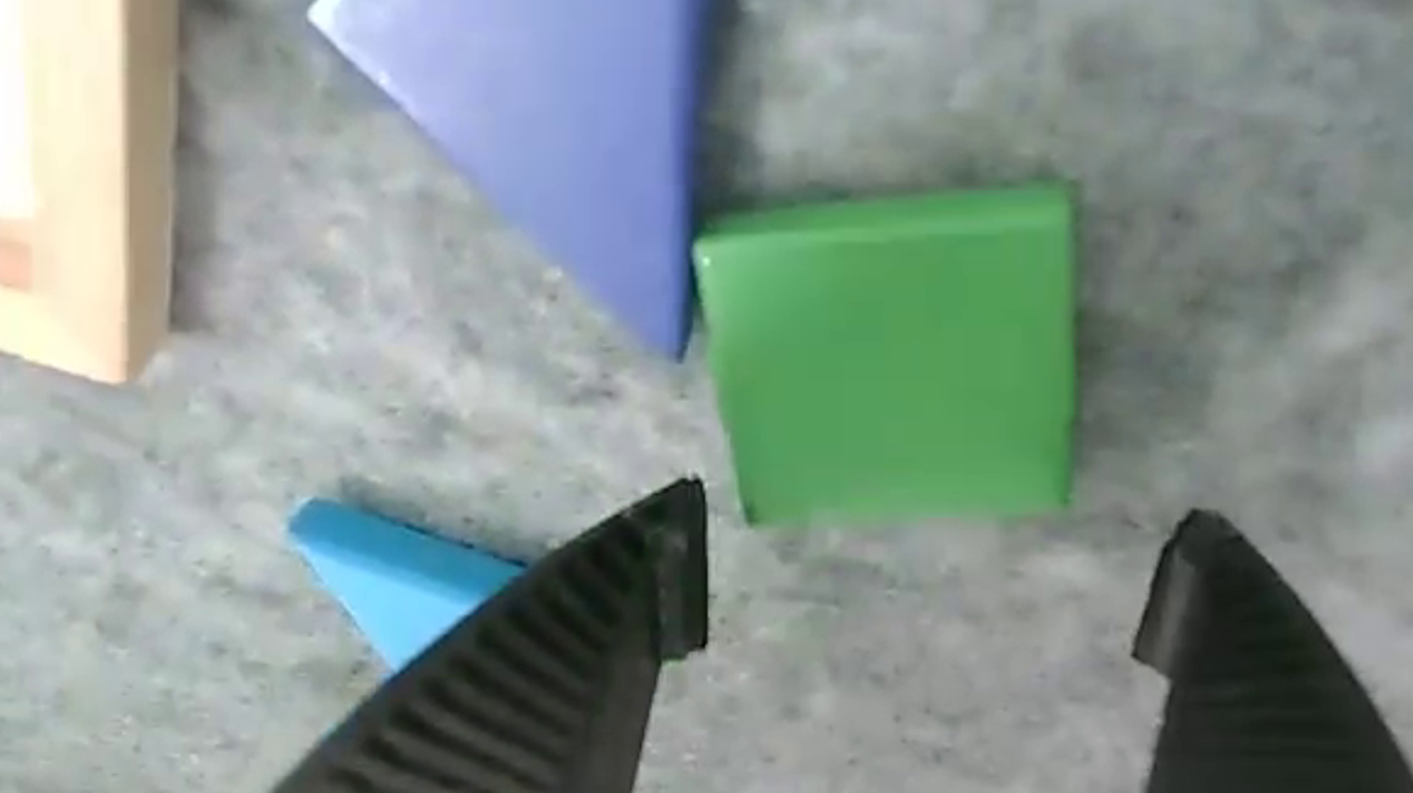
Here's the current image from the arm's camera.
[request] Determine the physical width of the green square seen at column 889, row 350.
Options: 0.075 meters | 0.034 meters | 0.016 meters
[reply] 0.034 meters
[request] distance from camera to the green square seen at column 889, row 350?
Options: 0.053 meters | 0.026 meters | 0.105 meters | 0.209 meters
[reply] 0.105 meters
